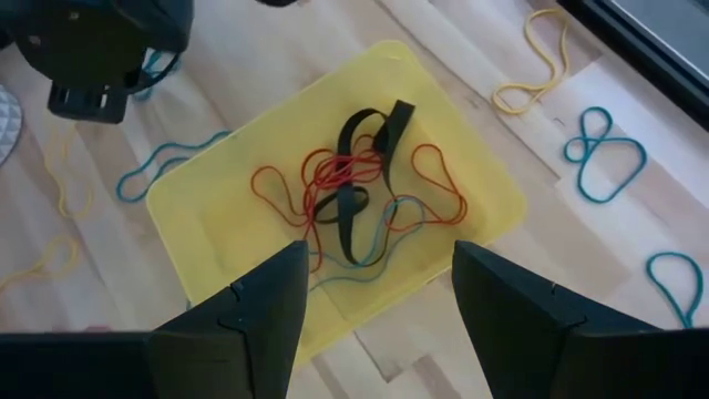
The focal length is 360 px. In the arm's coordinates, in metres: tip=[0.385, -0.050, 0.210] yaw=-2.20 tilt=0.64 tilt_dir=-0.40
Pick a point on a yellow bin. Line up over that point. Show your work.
Yellow bin: pixel (223, 231)
Going straight down, the gripper lands at: (408, 284)
Offset right in the picture: about -0.175 m
Offset up in the picture: about 0.050 m
Picture right, in the arm's axes = (cos(yaw), sin(yaw)) = (cos(-2.20), sin(-2.20)) = (-0.589, -0.808)
Picture up, in the arm's axes = (-sin(yaw), cos(yaw)) = (0.808, -0.589)
Move = offset right * picture right + offset up * picture up = -0.175 * (-0.589, -0.808) + 0.050 * (0.808, -0.589) = (0.143, 0.112) m
New position = tip + move = (0.385, -0.050) + (0.143, 0.112) = (0.528, 0.062) m
Length of the move = sqrt(0.143^2 + 0.112^2) = 0.182 m
Lined up to begin with (within 0.02 m)? 0.182 >= 0.02, so no
